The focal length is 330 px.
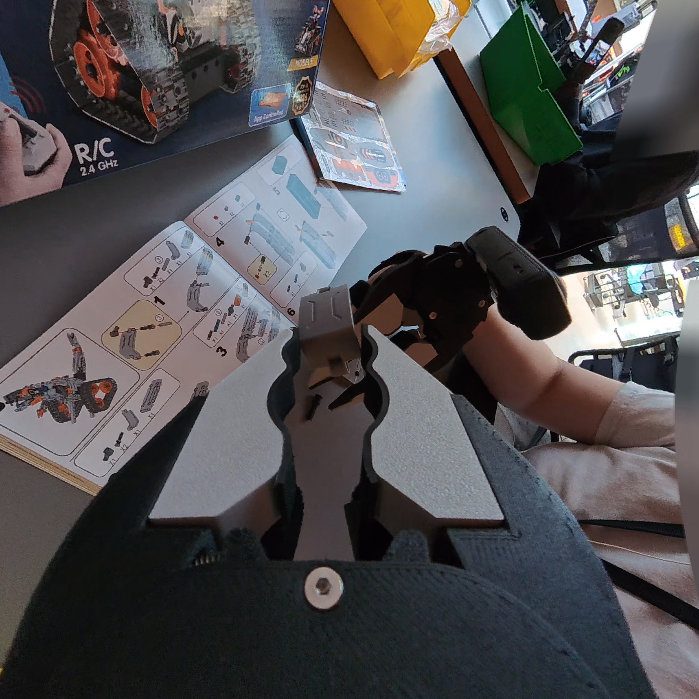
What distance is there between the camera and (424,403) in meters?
0.092

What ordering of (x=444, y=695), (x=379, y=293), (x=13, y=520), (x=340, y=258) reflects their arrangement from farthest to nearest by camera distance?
(x=340, y=258) > (x=379, y=293) > (x=13, y=520) > (x=444, y=695)

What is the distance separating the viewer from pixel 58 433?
174mm

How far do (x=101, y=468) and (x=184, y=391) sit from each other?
63mm

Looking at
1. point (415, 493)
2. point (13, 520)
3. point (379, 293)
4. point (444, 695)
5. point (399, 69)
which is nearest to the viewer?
point (444, 695)

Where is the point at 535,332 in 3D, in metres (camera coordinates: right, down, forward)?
(0.108, -0.009, 0.197)

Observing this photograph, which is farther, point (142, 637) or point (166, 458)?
point (166, 458)

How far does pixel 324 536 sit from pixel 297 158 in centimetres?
37.1

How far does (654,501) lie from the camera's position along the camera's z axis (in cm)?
33.2

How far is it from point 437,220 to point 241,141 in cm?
33.0

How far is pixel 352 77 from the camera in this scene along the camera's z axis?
1.519ft

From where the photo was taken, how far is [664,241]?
1.154m

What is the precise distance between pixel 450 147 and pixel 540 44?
0.484 m

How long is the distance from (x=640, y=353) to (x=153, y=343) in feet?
7.740

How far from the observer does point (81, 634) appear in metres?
0.045

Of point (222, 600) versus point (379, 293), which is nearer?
point (222, 600)

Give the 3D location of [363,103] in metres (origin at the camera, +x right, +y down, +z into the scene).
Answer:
(0.018, -0.334, 0.460)

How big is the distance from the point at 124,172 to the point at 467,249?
25.7 cm

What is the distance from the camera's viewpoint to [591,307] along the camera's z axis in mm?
4017

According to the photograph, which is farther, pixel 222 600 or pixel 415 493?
pixel 415 493

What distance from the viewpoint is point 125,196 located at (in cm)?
22.7

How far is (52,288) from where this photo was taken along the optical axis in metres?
0.187

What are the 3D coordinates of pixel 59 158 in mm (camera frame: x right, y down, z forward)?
(-155, -102, 171)
